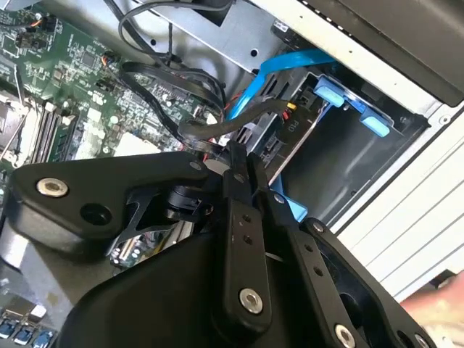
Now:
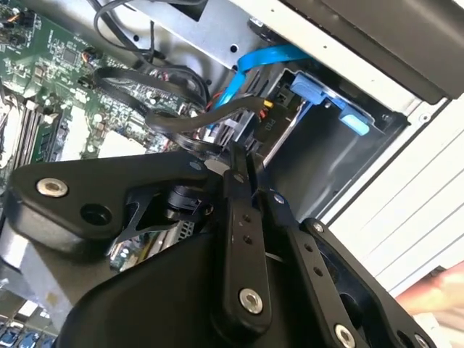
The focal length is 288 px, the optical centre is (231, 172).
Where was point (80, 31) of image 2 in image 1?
[99, 35]
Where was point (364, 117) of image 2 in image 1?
[384, 119]
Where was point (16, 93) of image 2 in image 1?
[34, 95]
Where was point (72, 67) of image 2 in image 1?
[90, 70]
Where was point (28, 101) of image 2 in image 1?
[47, 103]
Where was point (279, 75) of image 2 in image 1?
[303, 79]
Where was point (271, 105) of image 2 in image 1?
[294, 107]
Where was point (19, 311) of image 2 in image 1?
[32, 311]
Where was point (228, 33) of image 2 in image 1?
[249, 38]
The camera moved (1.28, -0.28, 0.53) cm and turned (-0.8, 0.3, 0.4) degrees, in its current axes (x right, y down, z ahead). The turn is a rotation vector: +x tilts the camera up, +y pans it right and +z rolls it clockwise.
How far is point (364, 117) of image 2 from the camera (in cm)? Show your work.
Same point in image 1: (384, 119)
Lens distortion: small
Corrected for the turn = (384, 119) rotated by (0.8, -0.3, -0.4) degrees = (382, 114)
Disparity in x = 382 - 364 = 18 px
Pixels from centre = 382 - 231 = 151 px
Depth = (focal length × move right - pixels from centre × move ahead) / disparity = (288 × 1.28 - 151 × 0.53) / 18 = (368.64 - 80.03) / 18 = 288.61 / 18 = 16.0 cm
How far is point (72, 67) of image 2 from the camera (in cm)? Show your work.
Same point in image 1: (90, 70)
Lens distortion: small
Corrected for the turn = (90, 70) rotated by (0.8, -0.3, -0.4) degrees = (87, 66)
Disparity in x = 87 - 72 = 15 px
Pixels from centre = 87 - 231 = -144 px
Depth = (focal length × move right - pixels from centre × move ahead) / disparity = (288 × 1.28 - (-144) × 0.53) / 15 = (368.64 - (-76.32)) / 15 = 444.96 / 15 = 29.7 cm
